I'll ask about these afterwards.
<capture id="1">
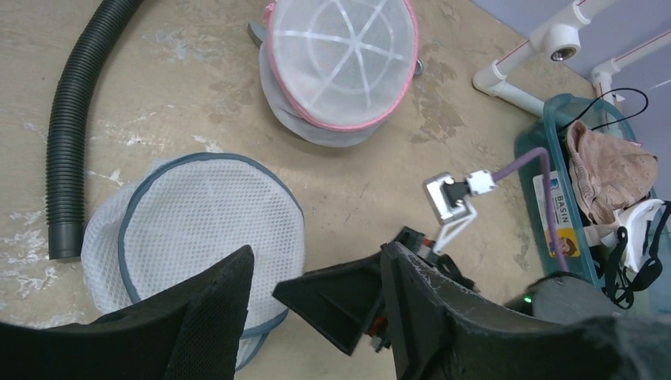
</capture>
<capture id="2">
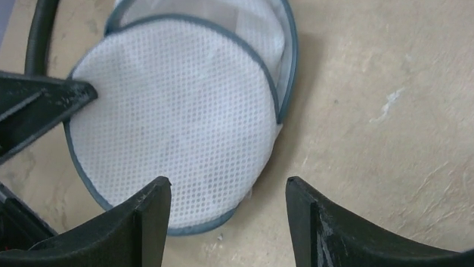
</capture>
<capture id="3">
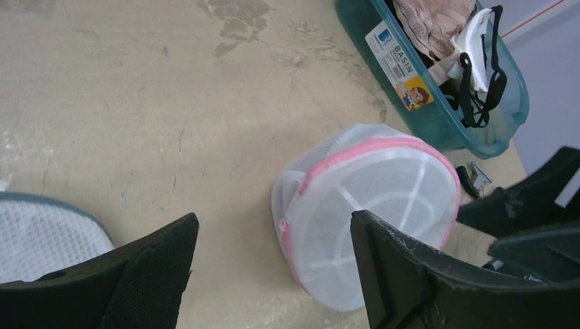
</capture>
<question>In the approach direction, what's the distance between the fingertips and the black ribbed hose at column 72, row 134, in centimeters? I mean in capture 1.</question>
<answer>About 14.4 cm.</answer>
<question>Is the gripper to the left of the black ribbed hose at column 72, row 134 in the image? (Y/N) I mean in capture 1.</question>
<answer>N.</answer>
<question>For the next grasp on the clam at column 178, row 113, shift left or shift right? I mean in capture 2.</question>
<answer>Left.</answer>
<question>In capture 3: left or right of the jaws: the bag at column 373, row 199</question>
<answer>Right.</answer>
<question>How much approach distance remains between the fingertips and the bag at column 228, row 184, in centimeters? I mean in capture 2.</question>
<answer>About 4.6 cm.</answer>
